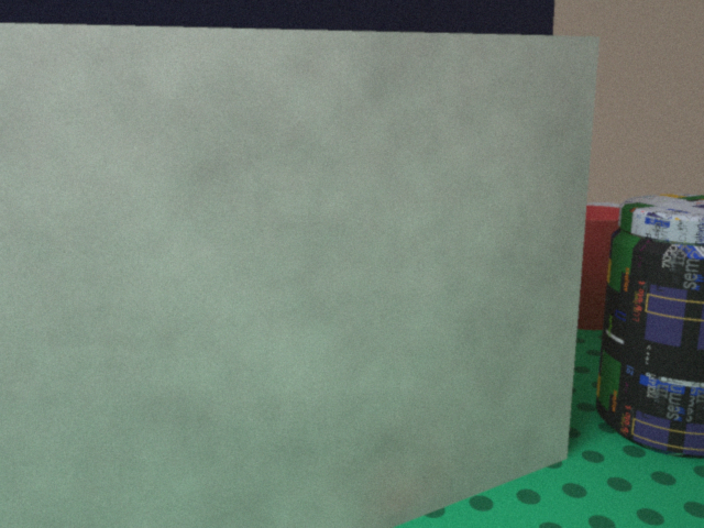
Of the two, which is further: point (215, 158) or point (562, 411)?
point (562, 411)

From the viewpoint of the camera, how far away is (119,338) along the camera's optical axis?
20.0cm

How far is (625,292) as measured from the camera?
32.2 centimetres

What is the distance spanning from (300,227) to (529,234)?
116mm

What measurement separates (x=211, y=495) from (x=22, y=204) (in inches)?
5.08

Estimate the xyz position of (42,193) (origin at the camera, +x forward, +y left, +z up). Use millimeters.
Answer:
(180, 95, 22)

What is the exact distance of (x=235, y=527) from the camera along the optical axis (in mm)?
239

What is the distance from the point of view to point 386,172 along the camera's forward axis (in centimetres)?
23.3

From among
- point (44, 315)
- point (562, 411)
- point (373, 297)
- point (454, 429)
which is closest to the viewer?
point (44, 315)

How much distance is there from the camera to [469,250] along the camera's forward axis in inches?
10.27

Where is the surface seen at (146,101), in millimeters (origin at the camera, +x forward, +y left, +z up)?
(187, 65, 52)

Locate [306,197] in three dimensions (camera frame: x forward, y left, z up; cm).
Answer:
(22.0, 1.7, 2.5)

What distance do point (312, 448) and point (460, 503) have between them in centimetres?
9.4

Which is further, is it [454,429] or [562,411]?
[562,411]

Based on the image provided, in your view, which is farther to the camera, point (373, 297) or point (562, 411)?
point (562, 411)

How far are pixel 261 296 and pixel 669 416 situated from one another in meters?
0.236

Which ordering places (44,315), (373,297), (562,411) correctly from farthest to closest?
1. (562,411)
2. (373,297)
3. (44,315)

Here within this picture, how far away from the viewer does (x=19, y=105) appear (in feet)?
0.564

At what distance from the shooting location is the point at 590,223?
1.537ft

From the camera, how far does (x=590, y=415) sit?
0.369 m

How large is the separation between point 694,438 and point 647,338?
0.194 ft

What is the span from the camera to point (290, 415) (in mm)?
239

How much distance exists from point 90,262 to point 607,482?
0.891ft
